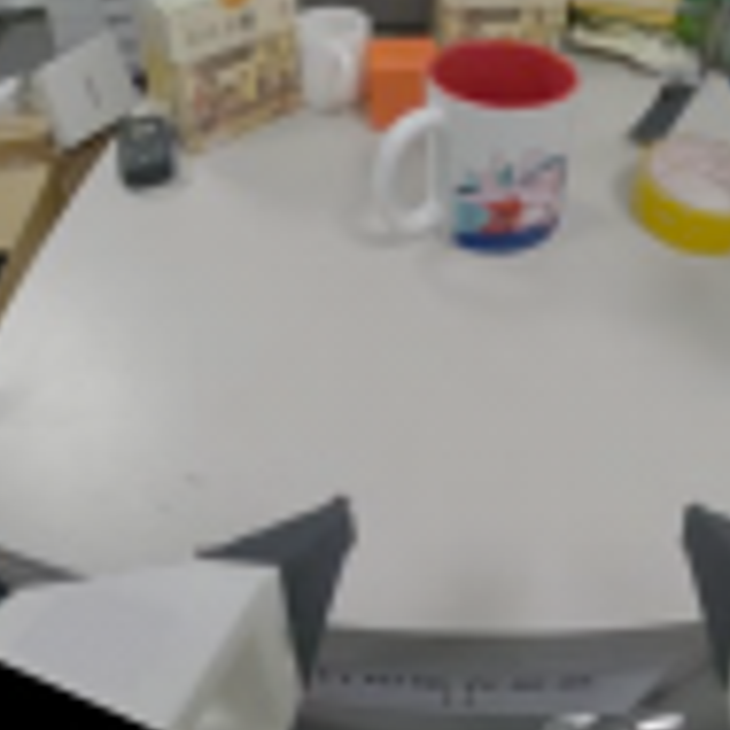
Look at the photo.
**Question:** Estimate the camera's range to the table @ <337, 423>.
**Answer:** 30.5 cm

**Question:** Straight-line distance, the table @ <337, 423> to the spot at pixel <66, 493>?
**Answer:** 13.2 cm

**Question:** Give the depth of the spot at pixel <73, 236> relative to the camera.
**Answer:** 40.0 cm

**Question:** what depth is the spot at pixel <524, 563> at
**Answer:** 25.4 cm

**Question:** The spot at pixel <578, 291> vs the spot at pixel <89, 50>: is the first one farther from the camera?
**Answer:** no

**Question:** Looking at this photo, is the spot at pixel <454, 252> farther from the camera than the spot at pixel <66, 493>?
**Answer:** yes

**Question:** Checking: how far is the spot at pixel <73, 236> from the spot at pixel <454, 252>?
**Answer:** 23.9 cm

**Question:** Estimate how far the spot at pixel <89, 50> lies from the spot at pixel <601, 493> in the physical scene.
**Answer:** 149.5 cm

